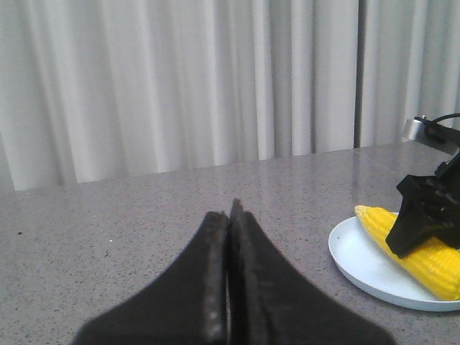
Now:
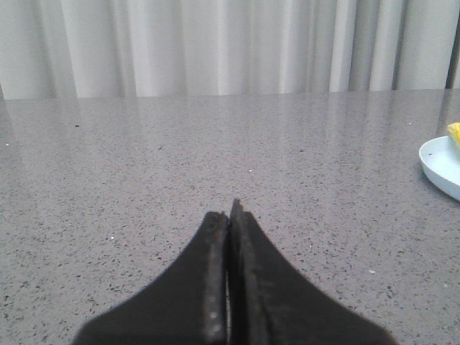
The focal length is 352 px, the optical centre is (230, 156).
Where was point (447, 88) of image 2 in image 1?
[356, 147]
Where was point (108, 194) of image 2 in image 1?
[64, 327]
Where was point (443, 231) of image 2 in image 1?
hidden
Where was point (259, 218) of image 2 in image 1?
hidden
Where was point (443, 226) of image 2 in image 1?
hidden
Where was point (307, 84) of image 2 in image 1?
[239, 154]
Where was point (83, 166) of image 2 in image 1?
[34, 292]
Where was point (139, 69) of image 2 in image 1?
[77, 159]
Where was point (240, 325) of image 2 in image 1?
on the gripper
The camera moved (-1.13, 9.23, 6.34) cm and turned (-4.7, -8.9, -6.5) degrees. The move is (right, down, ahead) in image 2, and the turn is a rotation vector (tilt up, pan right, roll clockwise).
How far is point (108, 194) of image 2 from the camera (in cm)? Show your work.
In image 1: (64, 327)
Lens distortion: small
Corrected for the turn = (64, 327) rotated by (4.7, 8.9, 6.5) degrees = (116, 269)
Parallax in y = 269 - 194 = 75 px
Pixels from centre = 269 - 156 = 113 px
Depth = (focal length × move down - pixels from centre × move ahead) / parallax = (352 × 9.23 - 113 × 6.34) / 75 = (3248.96 - 716.42) / 75 = 2532.54 / 75 = 33.8 cm
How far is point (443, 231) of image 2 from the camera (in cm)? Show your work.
In image 1: hidden, so can't triangulate
Depth ≈ 27.5 cm
